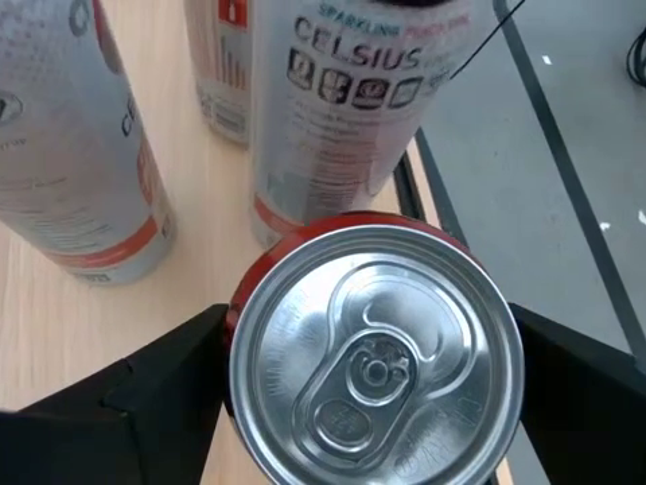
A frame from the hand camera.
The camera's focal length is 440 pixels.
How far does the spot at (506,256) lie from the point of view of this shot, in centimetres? Estimated at 131.3 cm.
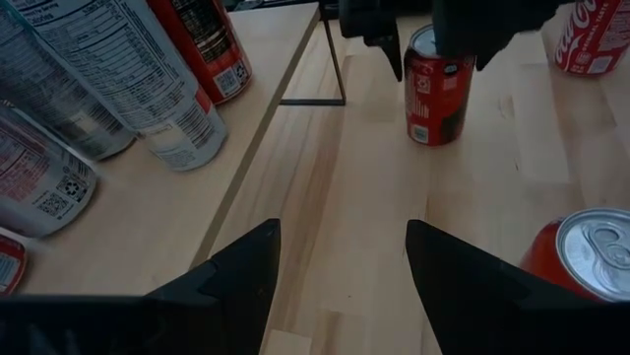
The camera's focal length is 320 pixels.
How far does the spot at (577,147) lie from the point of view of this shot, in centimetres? Estimated at 33.2 cm.
